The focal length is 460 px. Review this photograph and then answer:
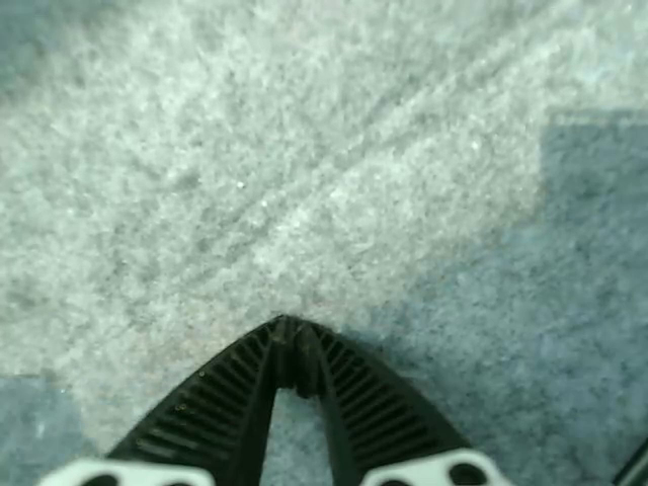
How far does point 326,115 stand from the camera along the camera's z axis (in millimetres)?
99

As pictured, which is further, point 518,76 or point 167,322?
point 167,322

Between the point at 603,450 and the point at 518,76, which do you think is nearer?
the point at 518,76

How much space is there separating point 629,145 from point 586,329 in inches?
1.75

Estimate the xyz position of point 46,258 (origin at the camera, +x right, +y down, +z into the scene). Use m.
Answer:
(-0.070, 0.004, 0.111)

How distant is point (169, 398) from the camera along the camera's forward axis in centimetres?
9.0

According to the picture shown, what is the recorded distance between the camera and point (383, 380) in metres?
0.095

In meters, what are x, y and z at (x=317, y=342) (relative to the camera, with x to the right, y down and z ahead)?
(-0.004, 0.023, 0.104)

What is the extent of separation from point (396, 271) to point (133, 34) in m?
0.077

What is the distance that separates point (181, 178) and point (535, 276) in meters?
0.086

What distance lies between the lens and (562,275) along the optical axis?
10.8cm

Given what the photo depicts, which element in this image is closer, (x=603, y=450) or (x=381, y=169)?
(x=381, y=169)

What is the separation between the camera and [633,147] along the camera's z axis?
99 mm

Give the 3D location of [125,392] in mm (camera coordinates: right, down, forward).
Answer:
(-56, 40, 122)

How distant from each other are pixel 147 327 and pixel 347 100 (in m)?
0.075

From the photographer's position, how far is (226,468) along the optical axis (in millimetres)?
77

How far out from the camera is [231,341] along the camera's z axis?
11.7 cm

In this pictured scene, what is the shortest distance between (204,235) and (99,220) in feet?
0.081

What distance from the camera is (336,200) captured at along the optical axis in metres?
0.105

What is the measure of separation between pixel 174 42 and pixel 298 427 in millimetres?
99

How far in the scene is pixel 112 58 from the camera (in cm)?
9.7
